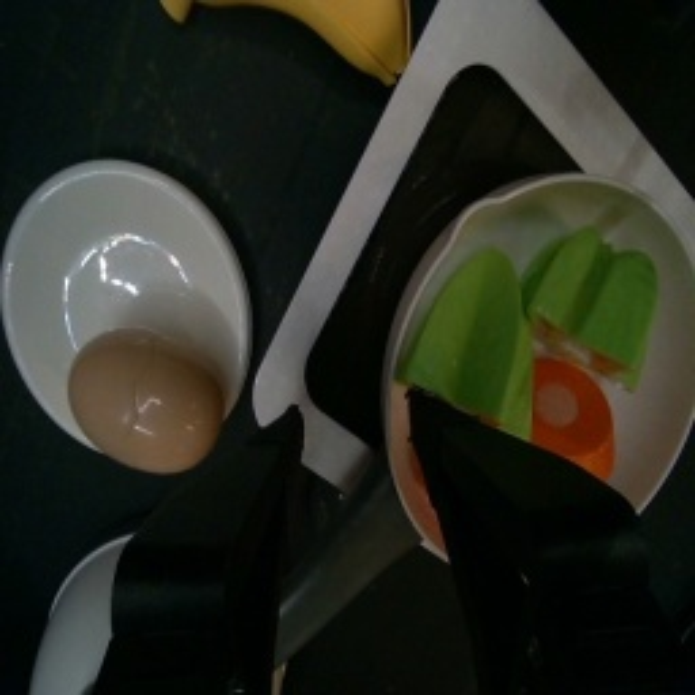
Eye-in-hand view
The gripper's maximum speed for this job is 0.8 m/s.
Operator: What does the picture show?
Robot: A dark gripper is over a dark surface with an egg in a white bowl, a pan holding green and orange pieces, a pale frame, and a yellow object at the top.
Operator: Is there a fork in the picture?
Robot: No, there is no fork in view.
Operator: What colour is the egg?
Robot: The egg is brown.
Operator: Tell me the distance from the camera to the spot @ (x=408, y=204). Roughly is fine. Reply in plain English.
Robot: Estimated at 17 centimeters.
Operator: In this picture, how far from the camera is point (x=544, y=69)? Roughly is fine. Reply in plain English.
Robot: 15 centimeters from the camera.
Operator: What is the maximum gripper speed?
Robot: The maximum gripper speed is 0.8 m/s.
